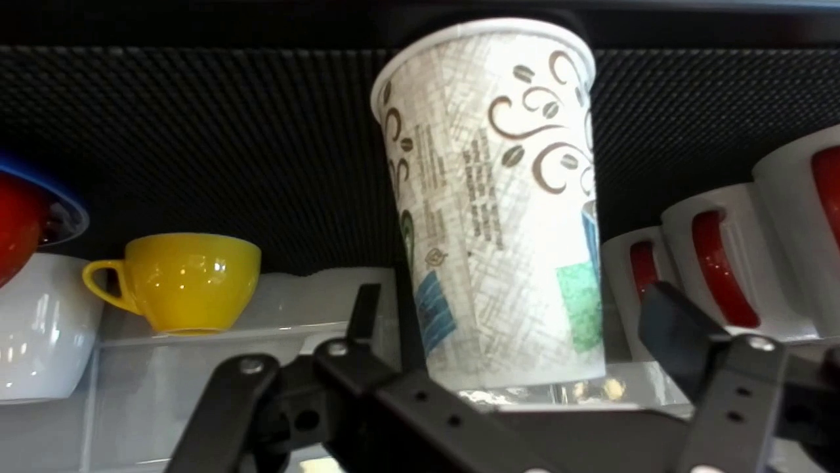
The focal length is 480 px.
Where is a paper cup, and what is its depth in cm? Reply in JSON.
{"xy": [498, 209], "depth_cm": 13.8}
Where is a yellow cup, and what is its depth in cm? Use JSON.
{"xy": [193, 279], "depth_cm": 32.6}
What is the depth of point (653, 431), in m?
0.088
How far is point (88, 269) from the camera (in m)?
0.340
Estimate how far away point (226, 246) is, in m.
0.333
